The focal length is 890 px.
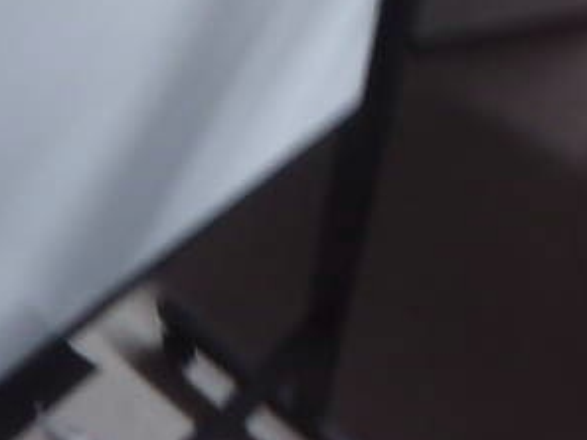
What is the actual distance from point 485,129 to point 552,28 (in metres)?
0.369

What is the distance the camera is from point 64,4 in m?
0.402

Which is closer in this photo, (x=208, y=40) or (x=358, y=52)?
(x=208, y=40)

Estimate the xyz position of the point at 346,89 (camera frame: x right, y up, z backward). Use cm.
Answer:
(4.2, 10.3, -70.8)

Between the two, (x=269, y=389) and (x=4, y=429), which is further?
(x=269, y=389)

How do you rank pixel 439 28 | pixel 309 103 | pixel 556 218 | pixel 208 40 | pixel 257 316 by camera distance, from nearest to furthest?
1. pixel 208 40
2. pixel 309 103
3. pixel 257 316
4. pixel 556 218
5. pixel 439 28

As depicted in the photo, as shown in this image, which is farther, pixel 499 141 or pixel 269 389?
pixel 499 141

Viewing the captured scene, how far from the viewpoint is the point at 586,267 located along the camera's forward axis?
5.046 feet

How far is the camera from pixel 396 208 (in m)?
1.596

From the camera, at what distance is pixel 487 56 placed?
74.16 inches

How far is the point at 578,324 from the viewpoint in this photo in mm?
1462

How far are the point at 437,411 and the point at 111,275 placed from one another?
0.868 m

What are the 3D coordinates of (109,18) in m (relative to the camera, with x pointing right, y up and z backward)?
(-0.091, 0.100, -0.433)

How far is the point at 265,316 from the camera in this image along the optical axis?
1422 millimetres

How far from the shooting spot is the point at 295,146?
2.263 feet

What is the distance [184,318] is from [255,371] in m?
0.368

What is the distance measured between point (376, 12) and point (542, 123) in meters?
1.158

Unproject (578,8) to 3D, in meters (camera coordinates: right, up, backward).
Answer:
(0.593, 0.445, -1.925)

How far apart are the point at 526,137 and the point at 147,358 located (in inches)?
32.98

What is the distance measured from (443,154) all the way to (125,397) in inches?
29.41

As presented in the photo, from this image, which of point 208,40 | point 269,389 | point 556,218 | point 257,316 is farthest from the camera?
point 556,218

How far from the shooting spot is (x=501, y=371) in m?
1.397

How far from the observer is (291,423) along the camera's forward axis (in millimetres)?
1227
